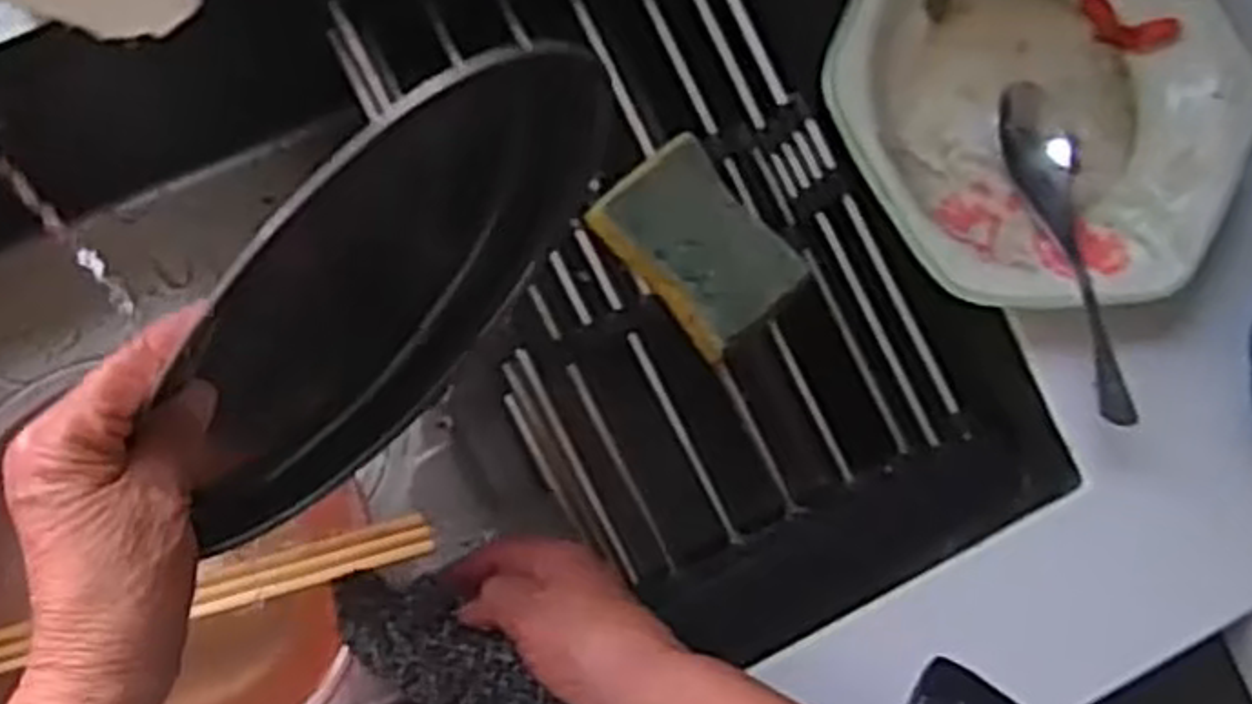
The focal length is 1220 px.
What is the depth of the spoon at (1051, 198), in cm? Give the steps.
Opposite edges: (1017, 83), (1131, 425)
Real size across the view: about 16.2 cm
Apparent size = sqrt((1131 - 1017)^2 + (425 - 83)^2) = 360 px
Distance = focal length * real size / apparent size = 1220 * 16.2 / 360 = 54.9 cm
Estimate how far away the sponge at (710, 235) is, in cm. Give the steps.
Opposite edges: (632, 170), (765, 321)
Real size across the view: about 9.9 cm
Apparent size = sqrt((765 - 632)^2 + (321 - 170)^2) = 201 px
Distance = focal length * real size / apparent size = 1220 * 9.9 / 201 = 60.1 cm
